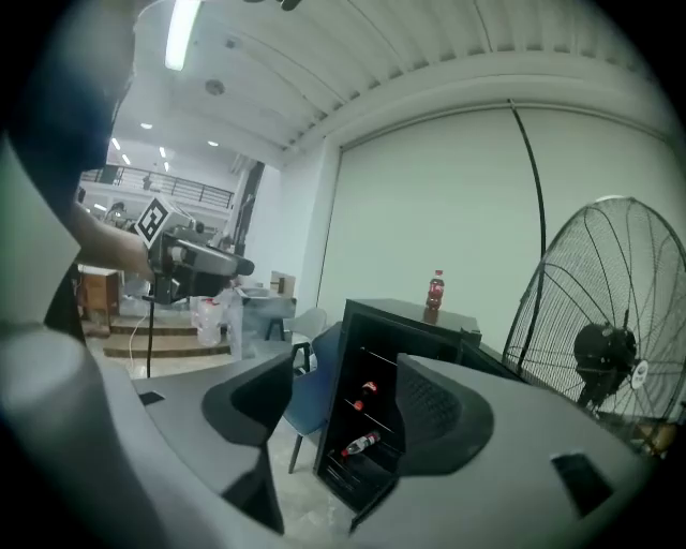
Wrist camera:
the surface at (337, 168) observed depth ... 63.3 in
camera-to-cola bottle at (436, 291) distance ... 22.4 in
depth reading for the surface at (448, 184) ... 34.9 in
